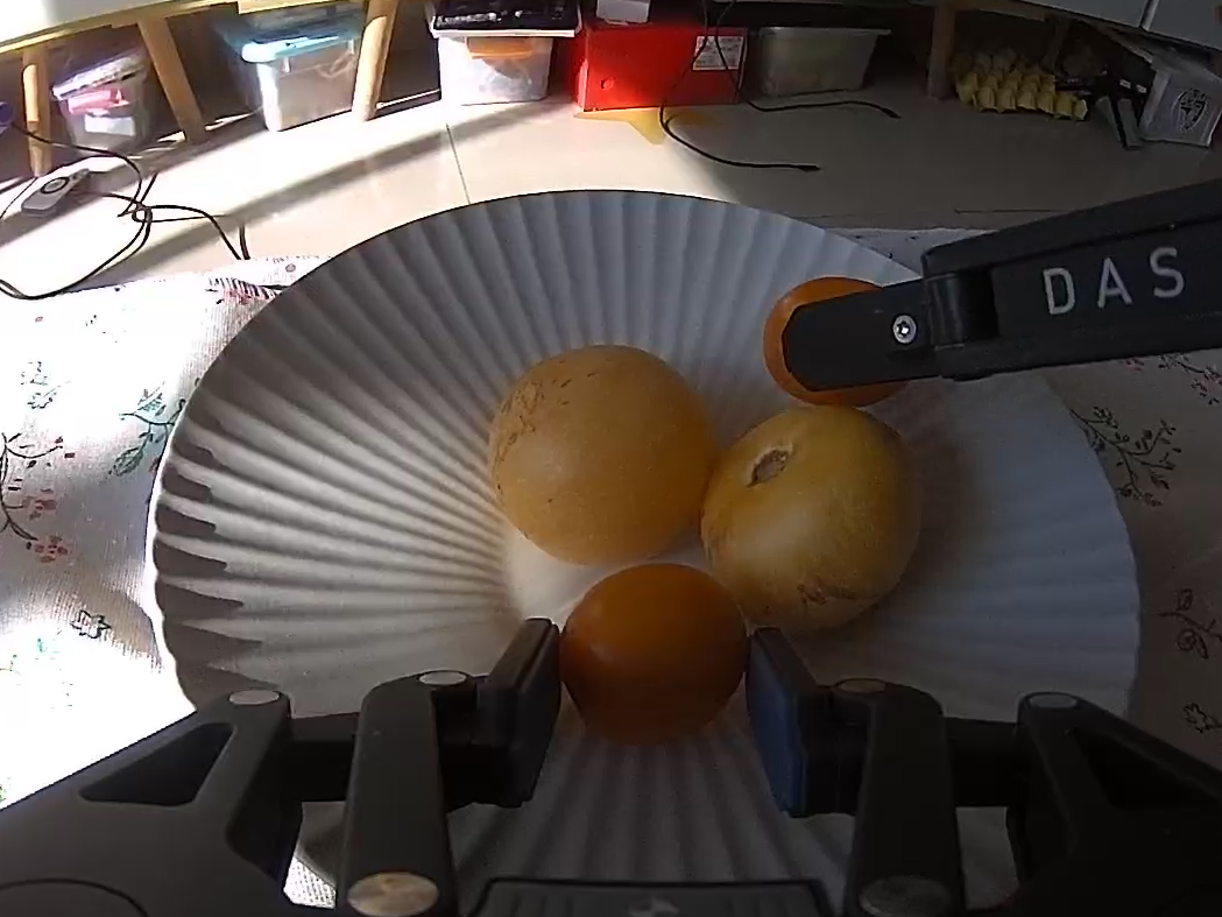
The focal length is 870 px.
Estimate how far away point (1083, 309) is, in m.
0.095
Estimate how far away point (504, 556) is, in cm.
19.3
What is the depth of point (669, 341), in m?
0.232
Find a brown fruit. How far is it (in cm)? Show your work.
Position in the image: (604, 449)
Endpoints: (488, 463), (715, 445)
Apparent size = sqrt((715 - 488)**2 + (463 - 445)**2) = 228 px
Physical size ~ 4.8 cm
Distance = focal length * physical size / apparent size = 870 * 4.8 / 228 = 18.3 cm
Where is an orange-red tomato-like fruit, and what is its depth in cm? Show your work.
Position in the image: (655, 648)
Endpoints: (632, 567), (675, 739)
Apparent size = sqrt((675 - 632)**2 + (739 - 567)**2) = 177 px
Physical size ~ 3.0 cm
Distance = focal length * physical size / apparent size = 870 * 3.0 / 177 = 14.7 cm
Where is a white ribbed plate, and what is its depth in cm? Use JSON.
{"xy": [331, 549], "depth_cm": 16.9}
